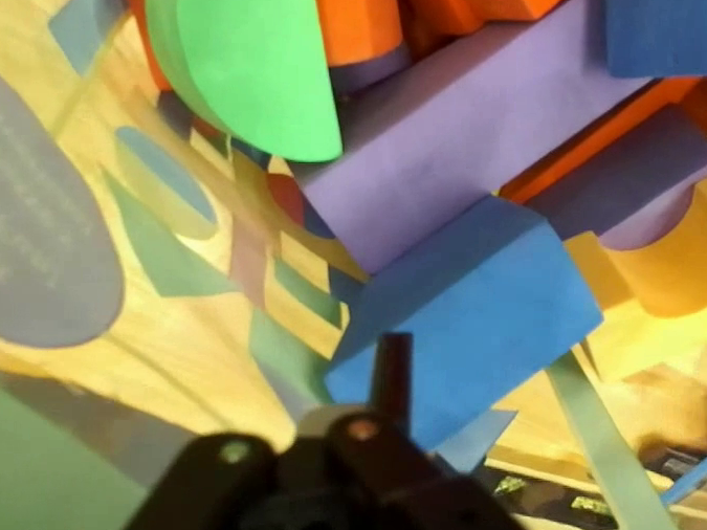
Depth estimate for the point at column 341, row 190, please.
243 mm
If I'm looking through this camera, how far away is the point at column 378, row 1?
234 mm
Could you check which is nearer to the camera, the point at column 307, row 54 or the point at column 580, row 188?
The point at column 307, row 54
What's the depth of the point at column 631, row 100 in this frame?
271 mm
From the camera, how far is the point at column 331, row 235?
265 mm
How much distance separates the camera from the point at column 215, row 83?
224 mm
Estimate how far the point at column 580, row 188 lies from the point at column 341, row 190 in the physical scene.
94 mm
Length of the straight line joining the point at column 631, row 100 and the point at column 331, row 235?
118 mm
